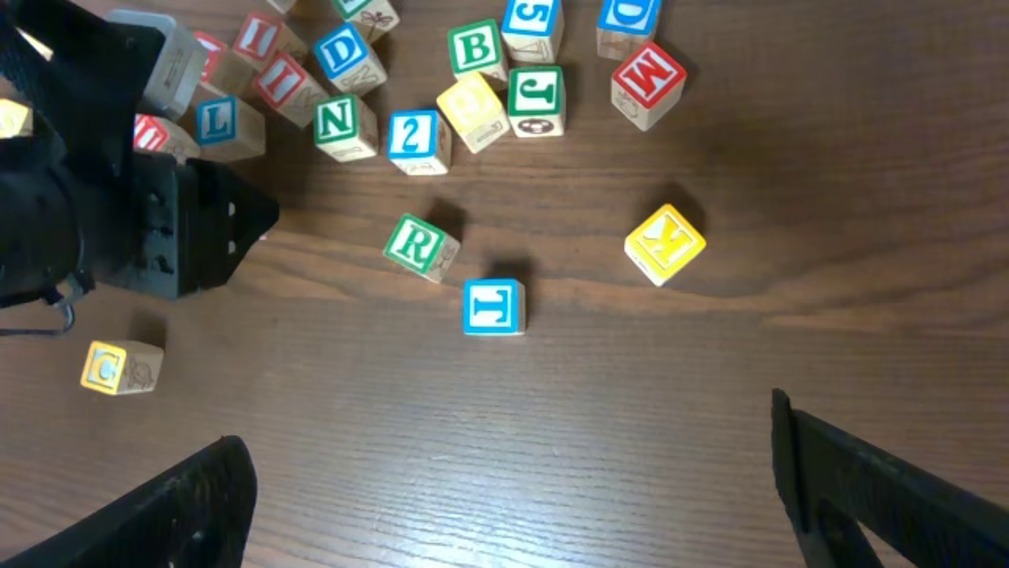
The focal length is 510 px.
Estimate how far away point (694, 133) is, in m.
0.301
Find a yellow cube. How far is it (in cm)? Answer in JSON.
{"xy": [123, 362], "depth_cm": 32.8}
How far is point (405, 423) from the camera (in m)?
0.316
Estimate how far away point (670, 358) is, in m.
0.288
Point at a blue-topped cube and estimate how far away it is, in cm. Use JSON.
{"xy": [492, 297], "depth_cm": 28.2}
